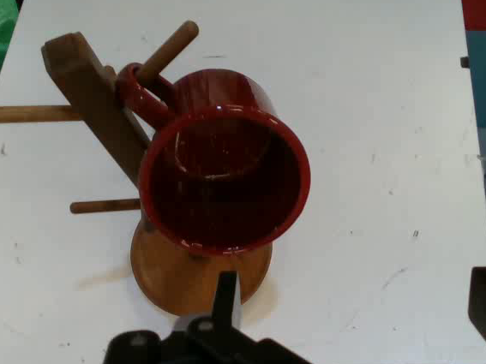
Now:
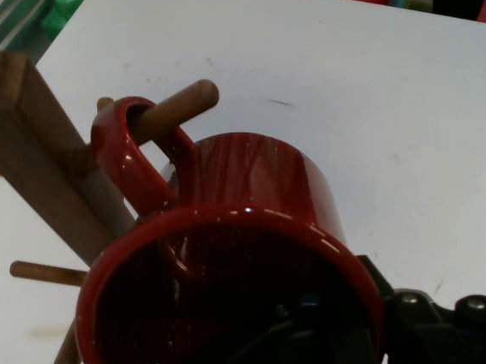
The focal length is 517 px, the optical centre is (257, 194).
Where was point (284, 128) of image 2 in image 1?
hidden
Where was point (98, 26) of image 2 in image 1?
[38, 35]
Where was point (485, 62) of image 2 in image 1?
out of view
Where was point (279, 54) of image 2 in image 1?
[201, 18]
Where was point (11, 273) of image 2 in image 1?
[72, 212]
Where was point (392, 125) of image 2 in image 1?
[307, 50]
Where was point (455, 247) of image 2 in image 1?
[378, 126]
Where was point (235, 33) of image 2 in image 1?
[158, 11]
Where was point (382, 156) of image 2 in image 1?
[307, 75]
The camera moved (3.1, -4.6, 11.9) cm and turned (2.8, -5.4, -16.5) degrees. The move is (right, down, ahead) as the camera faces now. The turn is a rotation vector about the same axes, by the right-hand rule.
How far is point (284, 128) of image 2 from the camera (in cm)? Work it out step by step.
Match in image 1: hidden, so can't triangulate
Depth: about 53.5 cm
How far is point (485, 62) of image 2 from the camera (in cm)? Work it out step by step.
Match in image 1: out of view, so can't triangulate
Depth: about 55.4 cm
